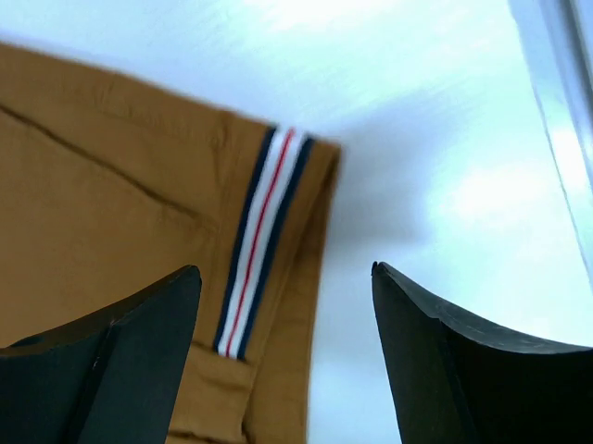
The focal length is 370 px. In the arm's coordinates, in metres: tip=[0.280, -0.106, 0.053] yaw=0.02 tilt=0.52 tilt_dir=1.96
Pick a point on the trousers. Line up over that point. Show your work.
Trousers: at (132, 180)
Going straight down, the gripper lands at: (301, 237)
Gap right in the picture ≈ -0.084 m
Gap up in the picture ≈ 0.027 m
Picture right, in the arm's axes = (cos(yaw), sin(yaw)) = (cos(0.02), sin(0.02)) = (1.000, 0.020)
Picture up, in the arm's axes = (-sin(yaw), cos(yaw)) = (-0.020, 1.000)
Move = gap right * picture right + gap up * picture up = -0.084 * (1.000, 0.020) + 0.027 * (-0.020, 1.000) = (-0.085, 0.025) m
New position = tip + move = (0.280, -0.106) + (-0.085, 0.025) = (0.195, -0.081) m
Distance to move = sqrt((-0.085)^2 + 0.025^2) = 0.089 m
Lined up to begin with (within 0.02 m)? 0.089 >= 0.02, so no
